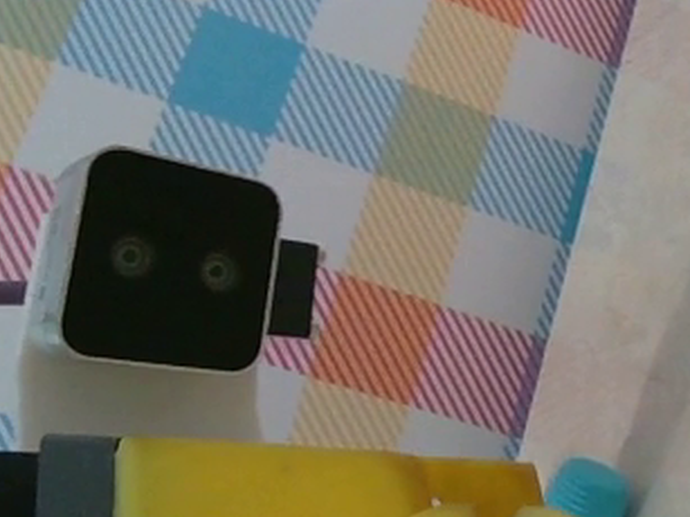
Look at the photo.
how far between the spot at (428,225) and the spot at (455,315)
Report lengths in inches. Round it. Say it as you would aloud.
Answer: three inches
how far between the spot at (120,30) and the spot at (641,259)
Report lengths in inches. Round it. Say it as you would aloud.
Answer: eighteen inches
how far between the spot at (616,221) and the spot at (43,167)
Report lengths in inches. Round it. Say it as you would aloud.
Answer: seventeen inches
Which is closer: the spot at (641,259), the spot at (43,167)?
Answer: the spot at (641,259)
